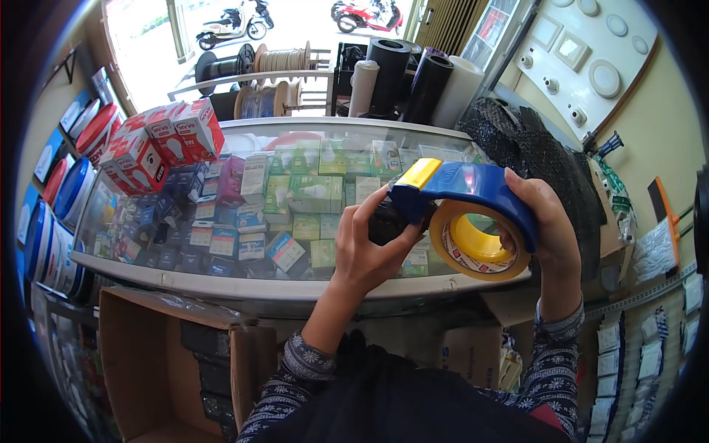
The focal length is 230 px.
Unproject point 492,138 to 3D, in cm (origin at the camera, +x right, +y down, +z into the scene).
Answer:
(33.2, -22.0, 49.5)

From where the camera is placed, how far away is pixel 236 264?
0.444m

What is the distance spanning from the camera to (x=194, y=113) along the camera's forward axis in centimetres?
28.5

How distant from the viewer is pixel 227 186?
44.9 cm

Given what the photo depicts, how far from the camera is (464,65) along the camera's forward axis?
1003 mm

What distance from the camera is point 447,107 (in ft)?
3.959

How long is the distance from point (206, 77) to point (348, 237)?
55.14 inches

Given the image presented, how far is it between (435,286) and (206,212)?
1.736 ft

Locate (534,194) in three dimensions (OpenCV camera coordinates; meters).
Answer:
(0.134, -0.023, 0.143)

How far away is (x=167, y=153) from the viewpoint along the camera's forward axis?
1.069ft

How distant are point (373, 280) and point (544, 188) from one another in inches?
8.33

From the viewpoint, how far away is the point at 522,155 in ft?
1.332

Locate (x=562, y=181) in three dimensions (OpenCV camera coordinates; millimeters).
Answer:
(456, -96, 373)

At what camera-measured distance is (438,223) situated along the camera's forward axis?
20.5 cm

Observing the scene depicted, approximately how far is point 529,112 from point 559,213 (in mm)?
456

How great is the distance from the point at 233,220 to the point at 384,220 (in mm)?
458

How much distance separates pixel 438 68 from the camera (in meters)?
0.948
